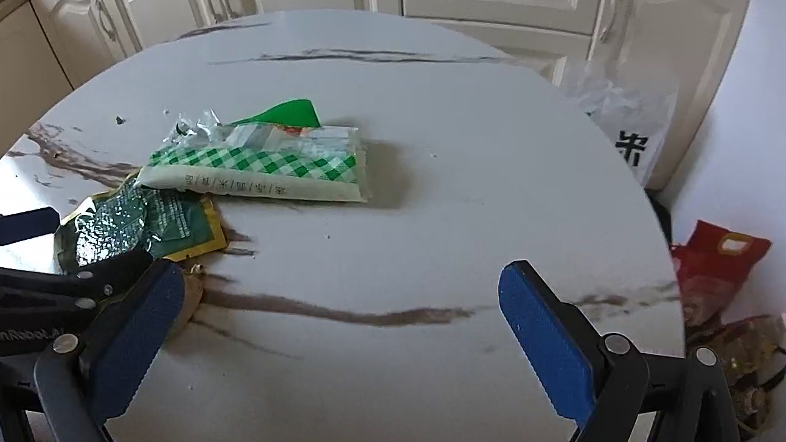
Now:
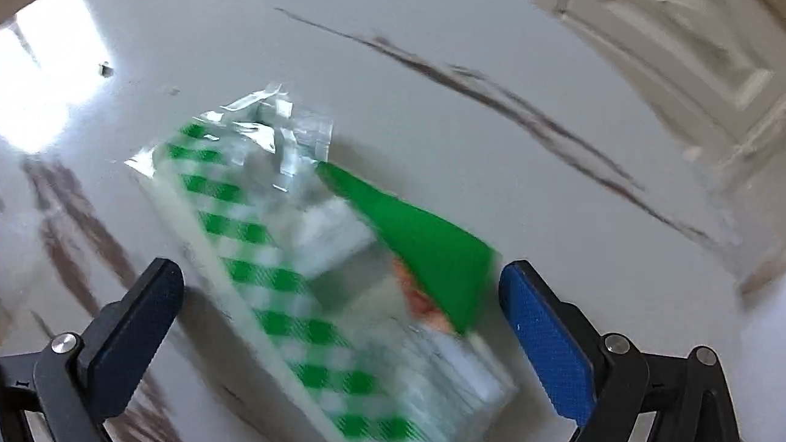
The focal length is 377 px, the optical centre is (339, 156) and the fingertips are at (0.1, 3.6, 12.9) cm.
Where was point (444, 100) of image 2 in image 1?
[304, 66]
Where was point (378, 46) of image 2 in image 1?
[264, 58]
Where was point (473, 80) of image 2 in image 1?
[315, 51]
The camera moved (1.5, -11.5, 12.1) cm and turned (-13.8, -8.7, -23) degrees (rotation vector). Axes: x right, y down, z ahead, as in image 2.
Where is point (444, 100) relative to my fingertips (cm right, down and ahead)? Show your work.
Same point in image 1: (304, 66)
Lens distortion: small
Corrected for the turn = (304, 66) rotated by (13.8, 8.7, 23) degrees = (421, -32)
Disparity in y = -32 - 100 = -132 px
Pixels from centre = -32 - 156 = -188 px
Depth = (focal length * move down - pixels from centre * move ahead) / disparity = (377 * (-11.5) - (-188) * 12.1) / (-132) = (-4335.5 - (-2274.8)) / (-132) = -2060.7 / (-132) = 15.6 cm
Right of the camera = (x - centre x) * depth / focal length = (444 - 339) * 15.6 / 377 = 4.3 cm
Down from the camera = (y - centre y) * depth / focal length = (100 - 156) * 15.6 / 377 = -2.3 cm
From the fingertips = (right, down, depth) - fingertips = (4.3, -2.3, 15.6) - (0.1, 3.6, 12.9) = (4.2, -5.9, 2.7) cm
Would closing now pinch that exact spot? no
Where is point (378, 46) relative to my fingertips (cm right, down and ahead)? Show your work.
Same point in image 1: (264, 58)
Lens distortion: small
Corrected for the turn = (264, 58) rotated by (13.8, 8.7, 23) degrees = (384, -56)
Disparity in y = -56 - 46 = -102 px
Pixels from centre = -56 - 156 = -212 px
Depth = (focal length * move down - pixels from centre * move ahead) / disparity = (377 * (-11.5) - (-212) * 12.1) / (-102) = (-4335.5 - (-2565.2)) / (-102) = -1770.3 / (-102) = 17.4 cm
Right of the camera ~ 1.9 cm
Down from the camera ~ -5.2 cm
From the fingertips = (right, down, depth) - fingertips = (1.9, -5.2, 17.4) - (0.1, 3.6, 12.9) = (1.8, -8.8, 4.5) cm
Would closing now pinch that exact spot? no
